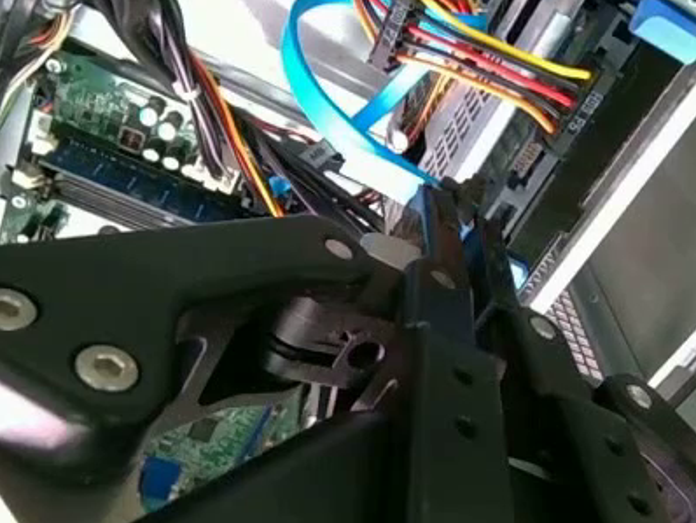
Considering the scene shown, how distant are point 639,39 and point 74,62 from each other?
0.241 meters

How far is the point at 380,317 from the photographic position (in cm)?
11.3

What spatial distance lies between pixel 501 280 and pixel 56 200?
267 millimetres

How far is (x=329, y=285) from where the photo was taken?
106 mm

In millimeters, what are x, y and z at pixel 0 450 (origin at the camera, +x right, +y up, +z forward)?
(-34, -19, 69)

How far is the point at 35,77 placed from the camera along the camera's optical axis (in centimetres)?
31.0

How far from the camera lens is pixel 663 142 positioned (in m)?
0.173

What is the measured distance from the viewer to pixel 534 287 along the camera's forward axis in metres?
0.200

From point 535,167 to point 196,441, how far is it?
0.314 meters

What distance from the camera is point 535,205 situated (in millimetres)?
186

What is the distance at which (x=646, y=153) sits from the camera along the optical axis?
0.174m

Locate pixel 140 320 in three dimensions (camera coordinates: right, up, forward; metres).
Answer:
(-0.023, -0.007, 0.079)

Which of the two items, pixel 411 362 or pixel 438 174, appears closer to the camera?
pixel 411 362

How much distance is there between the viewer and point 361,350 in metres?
0.115

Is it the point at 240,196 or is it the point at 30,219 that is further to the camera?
the point at 30,219

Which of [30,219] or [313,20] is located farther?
[30,219]

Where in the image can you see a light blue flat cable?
(305,83)
